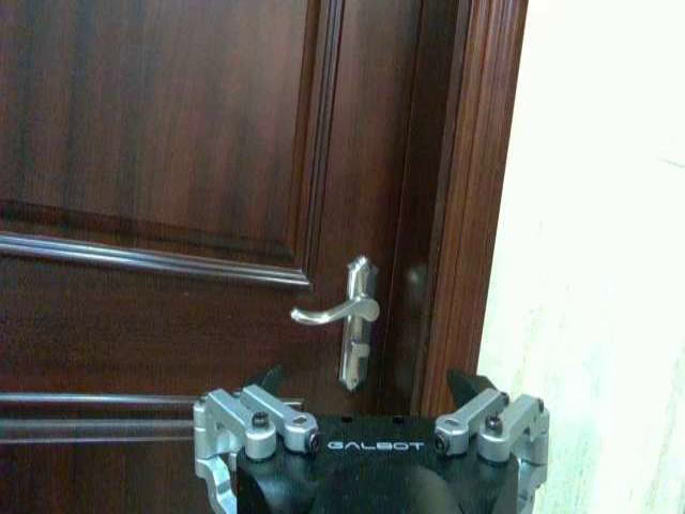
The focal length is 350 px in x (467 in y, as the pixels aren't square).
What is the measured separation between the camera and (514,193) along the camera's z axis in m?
0.451

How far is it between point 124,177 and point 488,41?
1.454ft

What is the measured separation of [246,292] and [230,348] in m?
0.059

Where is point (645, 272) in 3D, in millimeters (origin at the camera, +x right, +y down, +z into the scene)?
(449, 18, 529)

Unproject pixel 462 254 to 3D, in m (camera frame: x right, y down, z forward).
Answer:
(0.138, -0.003, 0.426)

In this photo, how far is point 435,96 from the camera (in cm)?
45.8

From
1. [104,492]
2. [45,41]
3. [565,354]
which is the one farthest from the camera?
[565,354]

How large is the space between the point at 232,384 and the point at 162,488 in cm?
13.4

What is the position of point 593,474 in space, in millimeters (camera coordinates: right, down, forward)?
(377, 253, 537)

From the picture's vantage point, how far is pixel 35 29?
36.9 cm

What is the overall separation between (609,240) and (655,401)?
22.9 cm

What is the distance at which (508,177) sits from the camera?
44.7 centimetres

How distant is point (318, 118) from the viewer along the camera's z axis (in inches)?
18.32

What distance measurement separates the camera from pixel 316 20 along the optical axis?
452mm

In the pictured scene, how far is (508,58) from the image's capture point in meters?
0.414

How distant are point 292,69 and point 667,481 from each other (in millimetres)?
769

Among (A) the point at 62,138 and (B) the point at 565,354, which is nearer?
(A) the point at 62,138

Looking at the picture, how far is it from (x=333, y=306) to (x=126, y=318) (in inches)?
10.21

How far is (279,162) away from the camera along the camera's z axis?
0.456m

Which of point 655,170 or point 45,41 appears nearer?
point 45,41

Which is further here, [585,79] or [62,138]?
[585,79]

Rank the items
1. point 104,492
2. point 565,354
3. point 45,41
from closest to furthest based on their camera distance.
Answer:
1. point 45,41
2. point 104,492
3. point 565,354

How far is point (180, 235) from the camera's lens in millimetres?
430
